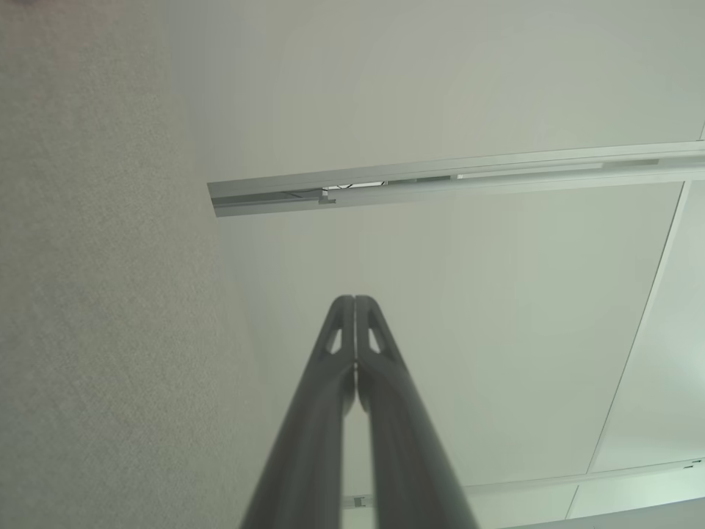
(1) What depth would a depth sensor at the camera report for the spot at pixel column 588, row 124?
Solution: 54.3 centimeters.
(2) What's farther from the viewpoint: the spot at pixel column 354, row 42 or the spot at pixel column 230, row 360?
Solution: The spot at pixel column 354, row 42.
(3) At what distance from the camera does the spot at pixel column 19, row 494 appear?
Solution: 13.7 centimeters.
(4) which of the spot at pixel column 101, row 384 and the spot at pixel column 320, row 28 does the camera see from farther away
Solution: The spot at pixel column 320, row 28.
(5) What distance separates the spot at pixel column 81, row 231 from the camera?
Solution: 18.5 centimeters.
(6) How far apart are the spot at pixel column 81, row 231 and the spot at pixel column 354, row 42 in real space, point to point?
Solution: 41.1 centimeters.
